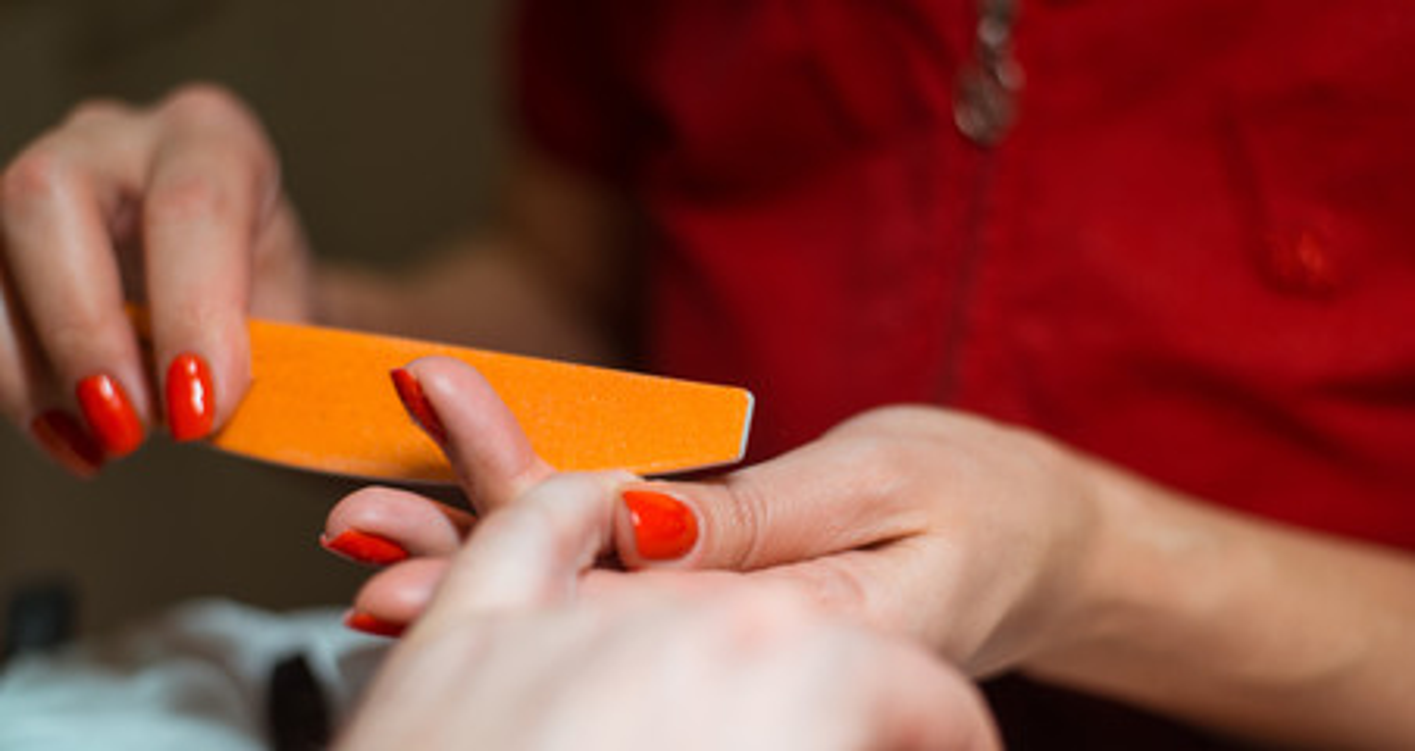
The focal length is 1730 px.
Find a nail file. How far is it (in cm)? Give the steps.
Pixel: (549, 402)
Endpoints: (242, 402), (749, 427)
Size in the image = sqrt((749 - 242)**2 + (427 - 402)**2) = 508 px
True size ~ 11.5 cm
Distance from the camera = focal length * true size / size in the image = 1730 * 11.5 / 508 = 39.2 cm
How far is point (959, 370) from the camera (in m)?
0.51
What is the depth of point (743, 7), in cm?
55.0
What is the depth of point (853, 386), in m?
0.52
